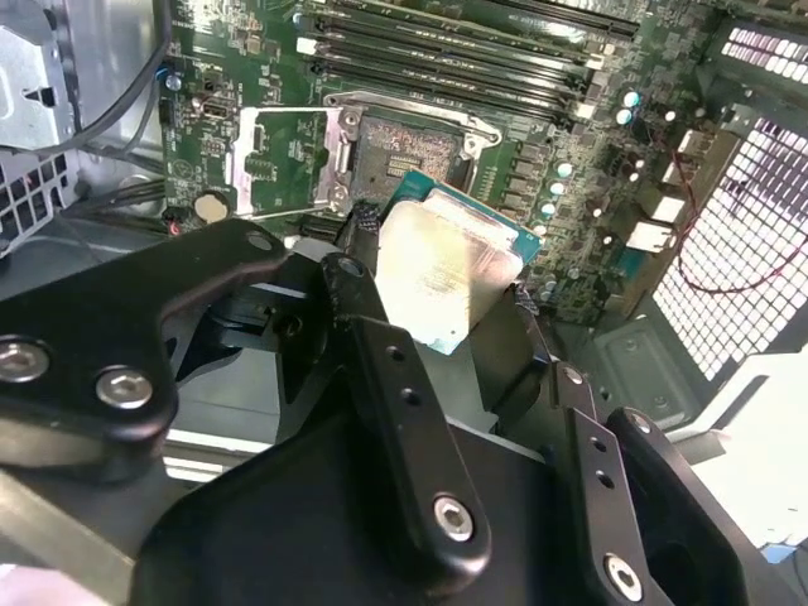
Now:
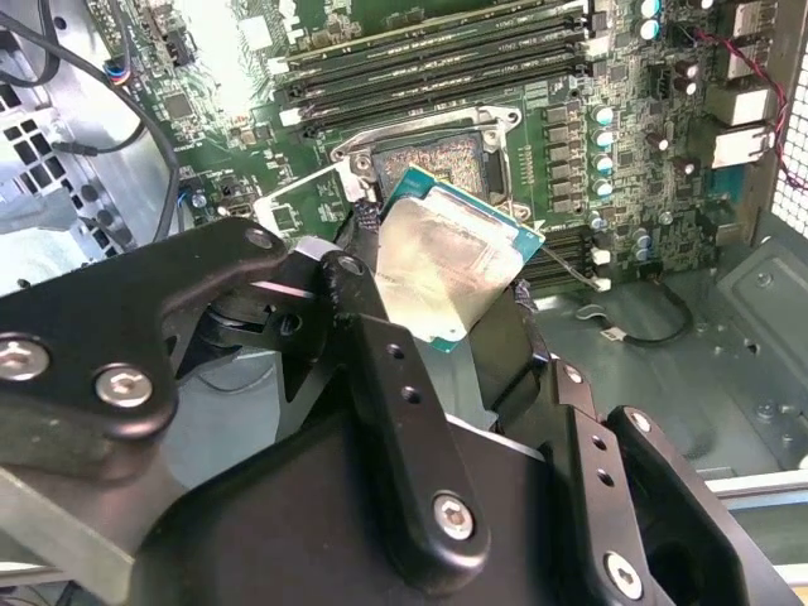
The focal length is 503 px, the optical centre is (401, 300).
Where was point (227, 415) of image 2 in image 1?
hidden
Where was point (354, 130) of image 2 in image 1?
[356, 86]
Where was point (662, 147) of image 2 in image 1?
[595, 213]
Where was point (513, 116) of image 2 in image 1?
[494, 137]
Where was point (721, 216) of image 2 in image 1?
[614, 287]
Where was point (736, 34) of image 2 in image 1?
[679, 150]
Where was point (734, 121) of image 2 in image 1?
[653, 216]
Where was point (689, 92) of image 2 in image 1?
[631, 179]
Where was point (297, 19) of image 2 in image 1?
out of view
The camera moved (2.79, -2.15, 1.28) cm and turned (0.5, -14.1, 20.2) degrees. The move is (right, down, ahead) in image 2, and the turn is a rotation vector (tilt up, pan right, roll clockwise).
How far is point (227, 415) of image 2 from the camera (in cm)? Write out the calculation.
Match in image 1: hidden, so can't triangulate
Depth ≈ 30.6 cm
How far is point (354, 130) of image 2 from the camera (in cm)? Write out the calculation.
Match in image 1: (356, 86)
Lens distortion: small
Without the rotation = (356, 86) rotated by (-0.5, 14.1, -20.2) degrees = (408, 100)
Shift in x = 408 - 354 = 54 px
Pixels from centre = 408 - 401 = 7 px
Depth = (focal length * move right - pixels from centre * move ahead) / shift = (503 * 2.79 - 7 * 1.28) / 54 = (1403.37 - 8.96) / 54 = 1394.41 / 54 = 25.8 cm
